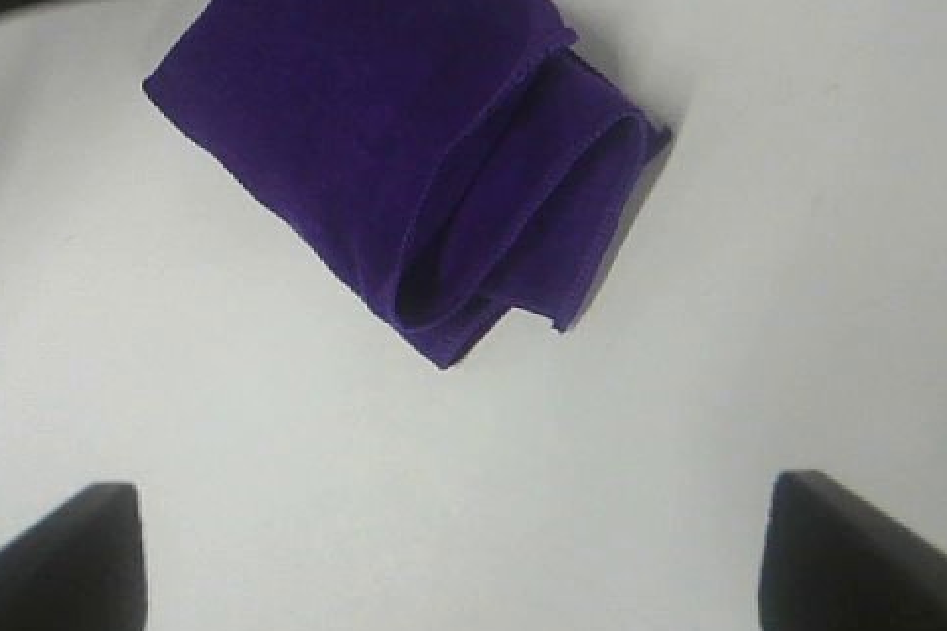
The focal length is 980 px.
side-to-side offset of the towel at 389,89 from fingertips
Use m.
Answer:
Just about 0.015 m to the left.
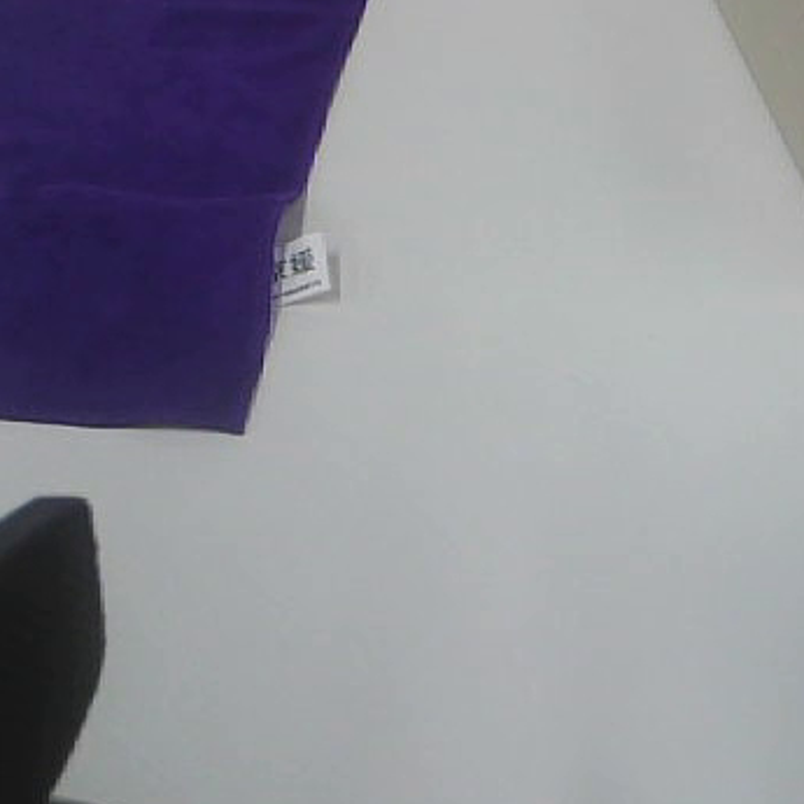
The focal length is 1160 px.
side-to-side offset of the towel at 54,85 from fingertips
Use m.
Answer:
Just about 0.190 m to the left.
